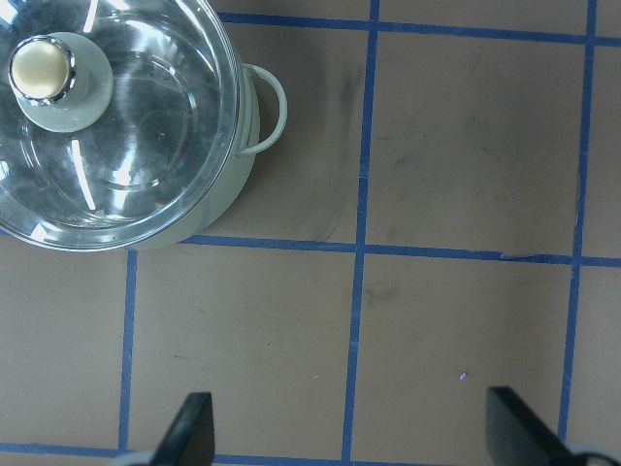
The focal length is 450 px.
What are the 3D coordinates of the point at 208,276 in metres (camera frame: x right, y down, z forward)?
(-0.116, 0.050, 0.482)

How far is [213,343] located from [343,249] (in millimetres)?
173

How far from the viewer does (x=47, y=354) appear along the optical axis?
1.583 feet

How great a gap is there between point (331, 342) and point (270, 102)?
266mm

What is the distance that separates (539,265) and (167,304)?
404mm

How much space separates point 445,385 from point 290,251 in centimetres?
22.4

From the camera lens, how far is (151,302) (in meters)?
0.482

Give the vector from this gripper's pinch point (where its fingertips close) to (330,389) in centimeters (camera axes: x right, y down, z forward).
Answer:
(0.4, 11.4, 32.8)

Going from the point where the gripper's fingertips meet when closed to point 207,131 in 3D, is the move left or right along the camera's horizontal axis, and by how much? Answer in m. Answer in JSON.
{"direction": "left", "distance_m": 0.100}

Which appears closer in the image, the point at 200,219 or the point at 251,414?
the point at 200,219

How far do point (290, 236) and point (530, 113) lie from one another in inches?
11.38

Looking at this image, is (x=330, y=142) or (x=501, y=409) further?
(x=330, y=142)

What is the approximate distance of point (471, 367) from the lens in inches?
19.22

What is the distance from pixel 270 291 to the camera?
1.585 ft

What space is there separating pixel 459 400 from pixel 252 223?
296mm

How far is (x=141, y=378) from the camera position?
485 mm

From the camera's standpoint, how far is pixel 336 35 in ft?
1.556

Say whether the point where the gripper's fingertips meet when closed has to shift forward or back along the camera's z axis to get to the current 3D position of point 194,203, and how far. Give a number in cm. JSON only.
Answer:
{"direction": "forward", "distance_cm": 18.6}

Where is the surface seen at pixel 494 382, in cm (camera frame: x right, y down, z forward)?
(19.4, 16.6, 48.9)

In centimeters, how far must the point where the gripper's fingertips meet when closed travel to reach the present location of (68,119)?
26.5

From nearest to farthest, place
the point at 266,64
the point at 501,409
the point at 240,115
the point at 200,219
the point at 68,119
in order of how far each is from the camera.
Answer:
the point at 501,409
the point at 68,119
the point at 240,115
the point at 200,219
the point at 266,64

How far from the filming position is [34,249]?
0.480 m

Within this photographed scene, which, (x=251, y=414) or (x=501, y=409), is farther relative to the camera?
(x=251, y=414)

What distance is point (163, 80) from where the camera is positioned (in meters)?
0.382

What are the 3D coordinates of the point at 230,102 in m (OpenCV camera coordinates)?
(-0.067, -0.099, 0.350)

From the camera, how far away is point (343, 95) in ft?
1.565

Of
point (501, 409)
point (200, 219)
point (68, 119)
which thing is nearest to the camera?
point (501, 409)
